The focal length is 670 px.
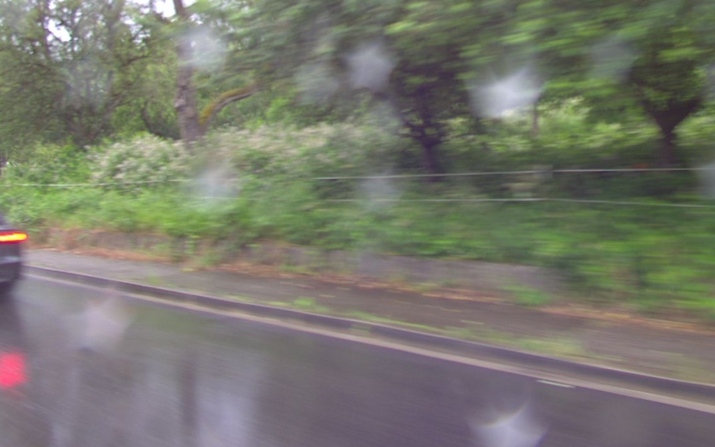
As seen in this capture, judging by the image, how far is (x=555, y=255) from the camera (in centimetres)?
699

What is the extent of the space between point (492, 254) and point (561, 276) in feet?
3.40

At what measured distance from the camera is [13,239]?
7895 millimetres

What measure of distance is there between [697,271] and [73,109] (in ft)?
65.8

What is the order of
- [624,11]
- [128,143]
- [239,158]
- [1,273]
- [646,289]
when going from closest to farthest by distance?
[624,11] < [646,289] < [1,273] < [239,158] < [128,143]

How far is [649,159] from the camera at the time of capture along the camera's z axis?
10.3m

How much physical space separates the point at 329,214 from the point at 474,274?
2877 millimetres

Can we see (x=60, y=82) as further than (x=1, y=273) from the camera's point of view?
Yes

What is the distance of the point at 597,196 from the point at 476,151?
11.6ft

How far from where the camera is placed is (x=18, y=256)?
7.92 m

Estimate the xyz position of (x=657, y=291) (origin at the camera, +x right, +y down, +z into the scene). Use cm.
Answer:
(295, 65, 657)

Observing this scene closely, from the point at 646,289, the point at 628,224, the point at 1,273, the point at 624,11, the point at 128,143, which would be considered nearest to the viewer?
the point at 624,11

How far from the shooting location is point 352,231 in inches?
353

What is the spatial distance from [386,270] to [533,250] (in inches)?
78.5

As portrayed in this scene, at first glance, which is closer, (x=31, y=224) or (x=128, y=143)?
(x=31, y=224)

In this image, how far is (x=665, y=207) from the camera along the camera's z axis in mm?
7671

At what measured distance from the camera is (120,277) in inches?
391

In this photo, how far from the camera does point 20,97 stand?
2069cm

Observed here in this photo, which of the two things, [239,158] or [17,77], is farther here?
[17,77]

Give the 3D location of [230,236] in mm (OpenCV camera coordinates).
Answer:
(-2096, 207, 11210)

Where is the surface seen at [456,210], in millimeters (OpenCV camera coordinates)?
(1468, -201, 9858)

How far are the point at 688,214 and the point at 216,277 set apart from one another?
704 centimetres

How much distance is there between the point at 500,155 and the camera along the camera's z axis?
41.1 feet
